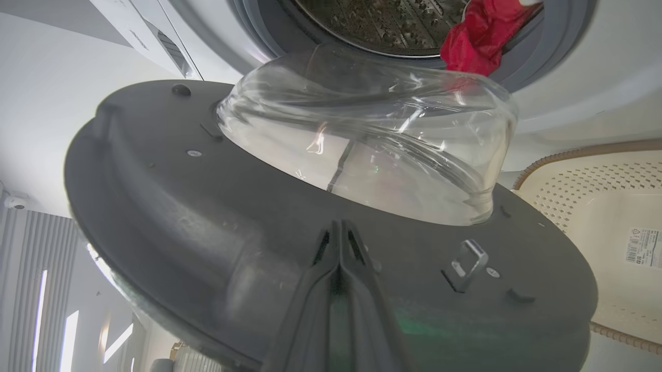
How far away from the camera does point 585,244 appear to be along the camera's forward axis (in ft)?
1.189

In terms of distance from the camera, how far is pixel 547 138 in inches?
15.20

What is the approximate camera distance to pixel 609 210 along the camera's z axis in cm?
35.6

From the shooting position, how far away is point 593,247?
36.0 centimetres

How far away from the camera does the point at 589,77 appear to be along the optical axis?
0.254 metres

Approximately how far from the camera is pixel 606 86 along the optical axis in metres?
0.253

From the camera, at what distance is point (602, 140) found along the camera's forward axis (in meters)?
0.338
